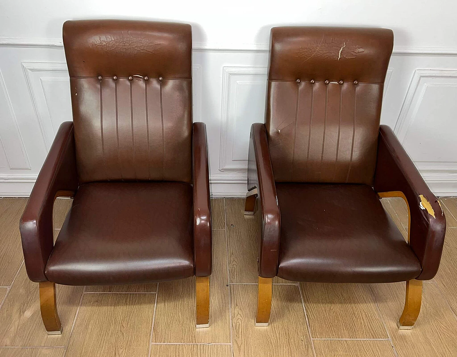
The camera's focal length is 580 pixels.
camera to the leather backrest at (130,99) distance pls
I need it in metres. 2.24
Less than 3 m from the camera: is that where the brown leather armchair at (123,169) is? Yes.
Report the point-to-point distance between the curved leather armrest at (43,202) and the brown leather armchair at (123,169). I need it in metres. 0.42
